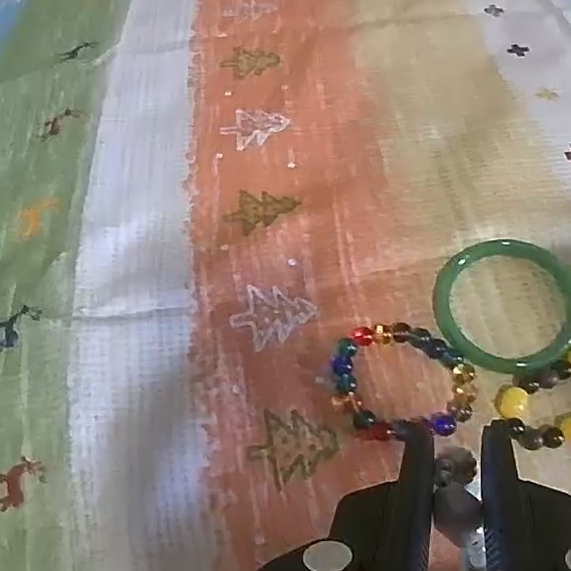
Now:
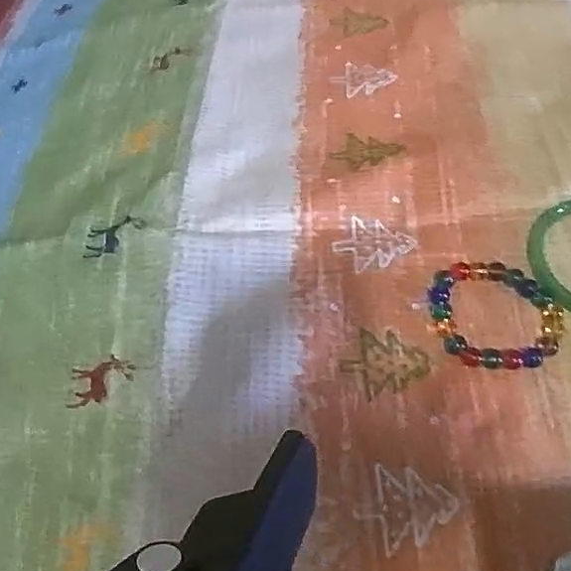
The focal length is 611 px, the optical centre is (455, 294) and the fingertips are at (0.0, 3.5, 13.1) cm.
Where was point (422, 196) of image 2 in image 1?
[320, 255]
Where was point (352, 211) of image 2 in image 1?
[247, 279]
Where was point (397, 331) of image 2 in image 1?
[302, 410]
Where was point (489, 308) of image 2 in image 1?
[396, 374]
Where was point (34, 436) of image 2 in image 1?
out of view
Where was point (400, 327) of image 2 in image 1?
[305, 405]
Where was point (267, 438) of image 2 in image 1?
[179, 540]
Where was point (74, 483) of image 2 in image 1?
out of view
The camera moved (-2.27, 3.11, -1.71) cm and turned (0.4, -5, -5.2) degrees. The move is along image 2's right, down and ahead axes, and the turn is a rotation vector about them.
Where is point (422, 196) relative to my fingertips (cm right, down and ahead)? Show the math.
Match in image 1: (320, 255)
Lens distortion: small
Corrected for the turn = (320, 255) rotated by (-0.4, 5, 5.2) degrees = (379, 250)
Shift in y = 250 − 196 = 54 px
Pixels from centre = 250 − 294 = -44 px
Depth = (focal length × move down − pixels from centre × move ahead) / shift = (611 × 3.11 − (-44) × (-1.71)) / 54 = (1900.21 − 75.24) / 54 = 1824.97 / 54 = 33.8 cm
Right of the camera = (x − centre x) × depth / focal length = (422 − 455) × 33.8 / 611 = -1.8 cm
Down from the camera = (y − centre y) × depth / focal length = (196 − 294) × 33.8 / 611 = -5.4 cm
Offset = (right, down, depth) − fingertips = (-1.8, -5.4, 33.8) − (0.0, 3.5, 13.1) = (-1.8, -8.9, 20.7) cm
Between the fingers? no
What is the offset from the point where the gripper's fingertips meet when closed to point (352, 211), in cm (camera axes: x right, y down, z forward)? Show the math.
Match in image 1: (247, 279)
Lens distortion: small
Corrected for the turn = (247, 279) rotated by (-0.4, 5, 5.2) degrees = (307, 268)
Shift in y = 268 − 211 = 57 px
Pixels from centre = 268 − 294 = -26 px
Depth = (focal length × move down − pixels from centre × move ahead) / shift = (611 × 3.11 − (-26) × (-1.71)) / 57 = (1900.21 − 44.46) / 57 = 1855.75 / 57 = 32.6 cm
Right of the camera = (x − centre x) × depth / focal length = (352 − 455) × 32.6 / 611 = -5.5 cm
Down from the camera = (y − centre y) × depth / focal length = (211 − 294) × 32.6 / 611 = -4.4 cm
Offset = (right, down, depth) − fingertips = (-5.5, -4.4, 32.6) − (0.0, 3.5, 13.1) = (-5.5, -7.9, 19.5) cm
Between the fingers? no
